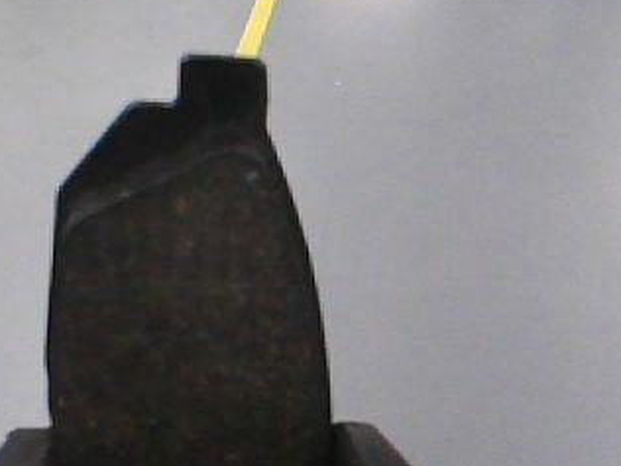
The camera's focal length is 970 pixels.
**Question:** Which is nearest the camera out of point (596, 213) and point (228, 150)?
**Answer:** point (228, 150)

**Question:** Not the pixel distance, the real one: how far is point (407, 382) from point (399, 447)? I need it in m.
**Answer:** 0.14 metres

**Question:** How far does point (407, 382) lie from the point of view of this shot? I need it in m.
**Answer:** 1.59 metres

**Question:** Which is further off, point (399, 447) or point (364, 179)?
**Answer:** point (364, 179)

